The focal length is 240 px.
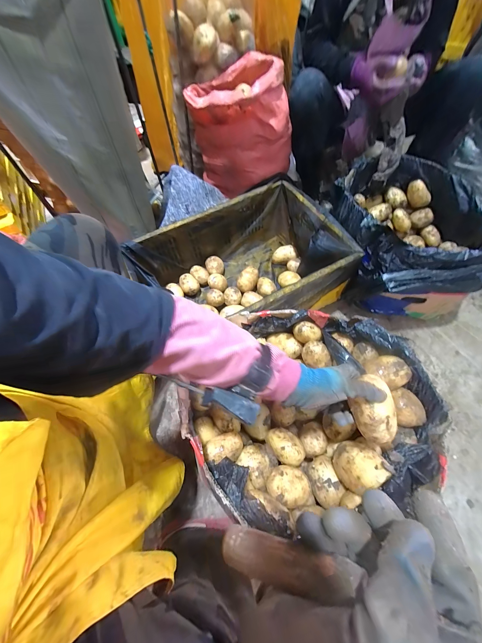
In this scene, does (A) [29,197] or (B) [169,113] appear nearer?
(B) [169,113]

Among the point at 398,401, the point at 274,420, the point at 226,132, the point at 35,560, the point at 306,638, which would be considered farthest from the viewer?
the point at 226,132

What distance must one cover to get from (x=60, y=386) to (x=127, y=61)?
5.019ft

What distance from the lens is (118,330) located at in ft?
0.74

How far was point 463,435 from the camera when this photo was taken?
65.8 centimetres

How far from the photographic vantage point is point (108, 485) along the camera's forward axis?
349mm

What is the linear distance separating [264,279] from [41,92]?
0.72 metres

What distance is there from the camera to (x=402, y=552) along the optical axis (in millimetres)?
126

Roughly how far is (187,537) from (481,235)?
1.12 metres

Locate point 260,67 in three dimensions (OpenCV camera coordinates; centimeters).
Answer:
(6.0, -76.0, 73.1)

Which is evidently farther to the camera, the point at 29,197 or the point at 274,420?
the point at 29,197

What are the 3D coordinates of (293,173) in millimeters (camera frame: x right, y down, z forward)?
(237, -674, 1113)

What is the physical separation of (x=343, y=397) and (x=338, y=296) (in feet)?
1.75

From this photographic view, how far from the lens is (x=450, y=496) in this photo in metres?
0.60

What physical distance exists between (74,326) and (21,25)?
2.318 feet

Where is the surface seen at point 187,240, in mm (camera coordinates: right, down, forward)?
(-178, -269, 808)

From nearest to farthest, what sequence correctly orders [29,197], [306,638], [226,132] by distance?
[306,638] → [226,132] → [29,197]

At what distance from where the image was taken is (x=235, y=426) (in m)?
0.51

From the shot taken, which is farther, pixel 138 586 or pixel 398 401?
pixel 398 401

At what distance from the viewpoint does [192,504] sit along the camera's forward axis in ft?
2.00

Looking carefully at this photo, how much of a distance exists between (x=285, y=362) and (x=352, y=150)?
1.08 metres

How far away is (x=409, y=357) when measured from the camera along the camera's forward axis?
0.46m

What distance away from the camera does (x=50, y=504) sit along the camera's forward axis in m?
0.28
